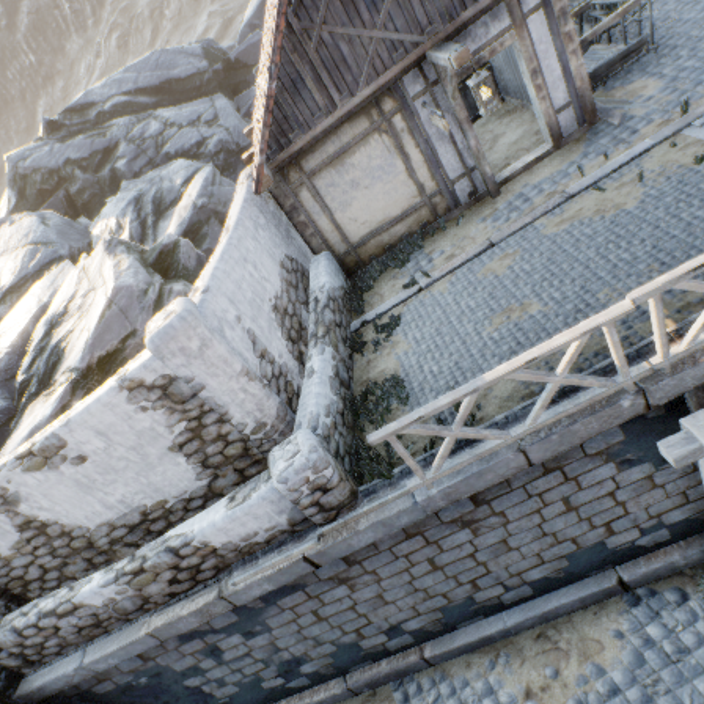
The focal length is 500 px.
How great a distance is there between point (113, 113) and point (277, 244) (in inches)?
821

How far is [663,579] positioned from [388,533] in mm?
4065

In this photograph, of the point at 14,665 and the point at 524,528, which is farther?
the point at 14,665

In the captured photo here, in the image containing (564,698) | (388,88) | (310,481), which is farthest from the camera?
(388,88)

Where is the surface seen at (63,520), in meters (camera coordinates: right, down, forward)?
(-4.51, 2.65, 7.33)

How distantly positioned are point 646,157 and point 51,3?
323 feet

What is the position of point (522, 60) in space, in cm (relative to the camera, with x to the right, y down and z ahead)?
(297, -512, 963)

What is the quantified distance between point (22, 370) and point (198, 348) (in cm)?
838

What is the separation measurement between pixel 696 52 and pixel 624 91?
1200 mm

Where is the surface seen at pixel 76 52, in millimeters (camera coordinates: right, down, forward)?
(-40936, -43903, 74249)

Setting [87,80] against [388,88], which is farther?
[87,80]

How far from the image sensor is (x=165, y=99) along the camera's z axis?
25.5 m

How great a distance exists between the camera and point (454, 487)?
627 centimetres

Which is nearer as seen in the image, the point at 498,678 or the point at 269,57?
the point at 498,678

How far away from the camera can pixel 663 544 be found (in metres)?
7.24

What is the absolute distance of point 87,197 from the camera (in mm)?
23630

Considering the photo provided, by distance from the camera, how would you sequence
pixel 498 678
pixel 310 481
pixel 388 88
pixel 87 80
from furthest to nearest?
pixel 87 80 > pixel 388 88 > pixel 498 678 > pixel 310 481

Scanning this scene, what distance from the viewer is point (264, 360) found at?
7290 millimetres

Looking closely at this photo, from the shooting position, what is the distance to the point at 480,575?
24.0 ft

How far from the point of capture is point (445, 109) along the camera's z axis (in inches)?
386

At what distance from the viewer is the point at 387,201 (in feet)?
34.5

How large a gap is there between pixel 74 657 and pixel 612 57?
1504 cm

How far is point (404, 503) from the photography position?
6.37 meters
